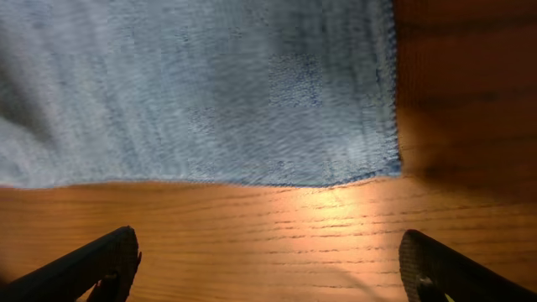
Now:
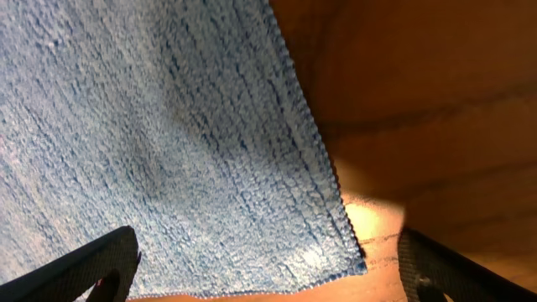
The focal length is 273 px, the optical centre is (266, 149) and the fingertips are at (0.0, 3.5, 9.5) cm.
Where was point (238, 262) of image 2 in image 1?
[284, 151]
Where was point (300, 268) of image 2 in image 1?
[341, 161]
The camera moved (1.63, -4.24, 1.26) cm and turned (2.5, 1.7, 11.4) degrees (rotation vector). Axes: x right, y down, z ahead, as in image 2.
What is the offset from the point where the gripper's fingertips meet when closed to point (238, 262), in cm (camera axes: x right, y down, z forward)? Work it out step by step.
Same point in image 1: (284, 151)
Lens distortion: small
Corrected for the turn = (284, 151) rotated by (-2.5, -1.7, -11.4) degrees = (277, 160)
Shift in y = 160 - 262 = -102 px
Pixels from centre = 160 - 149 = 11 px
Depth = (focal length × move down - pixels from centre × move ahead) / shift = (273 × (-4.24) - 11 × 1.26) / (-102) = (-1157.52 - 13.86) / (-102) = -1171.38 / (-102) = 11.5 cm
Right of the camera = (x - centre x) × depth / focal length = (238 - 266) × 11.5 / 273 = -1.2 cm
Down from the camera = (y - centre y) × depth / focal length = (262 - 149) × 11.5 / 273 = 4.8 cm
Offset = (right, down, depth) - fingertips = (-1.2, 4.8, 11.5) - (0.0, 3.5, 9.5) = (-1.2, 1.3, 2.0) cm
Between the fingers? no
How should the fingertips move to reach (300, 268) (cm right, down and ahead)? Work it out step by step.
Same point in image 1: (341, 161)
Lens distortion: small
Corrected for the turn = (341, 161) rotated by (-2.5, -1.7, -11.4) degrees = (335, 159)
Shift in y = 159 - 268 = -109 px
Pixels from centre = 159 - 149 = 10 px
Depth = (focal length × move down - pixels from centre × move ahead) / shift = (273 × (-4.24) - 10 × 1.26) / (-109) = (-1157.52 - 12.6) / (-109) = -1170.12 / (-109) = 10.7 cm
Right of the camera = (x - centre x) × depth / focal length = (300 - 266) × 10.7 / 273 = 1.3 cm
Down from the camera = (y - centre y) × depth / focal length = (268 - 149) × 10.7 / 273 = 4.7 cm
Offset = (right, down, depth) - fingertips = (1.3, 4.7, 10.7) - (0.0, 3.5, 9.5) = (1.3, 1.2, 1.2) cm
Between the fingers? maybe
